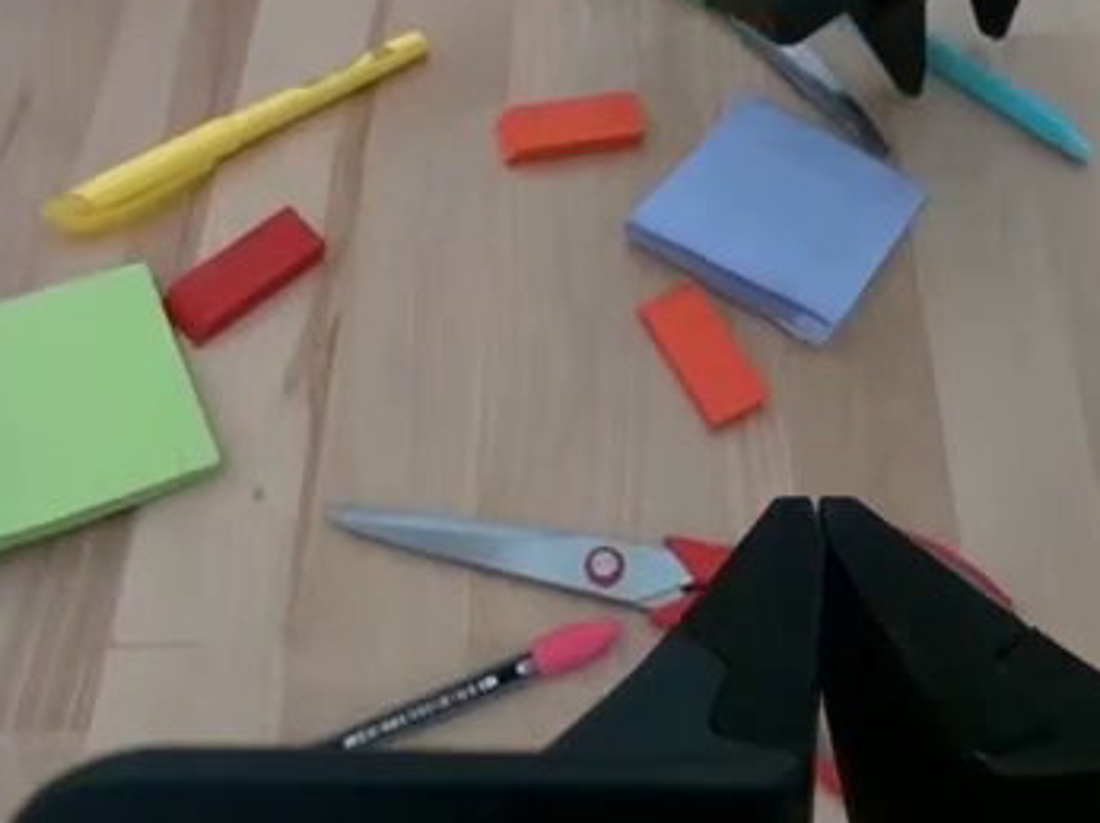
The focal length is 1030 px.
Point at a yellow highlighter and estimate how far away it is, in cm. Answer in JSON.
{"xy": [236, 128], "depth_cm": 34.0}
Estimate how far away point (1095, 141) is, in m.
0.38
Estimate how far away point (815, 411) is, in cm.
31.7
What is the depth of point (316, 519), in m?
0.29
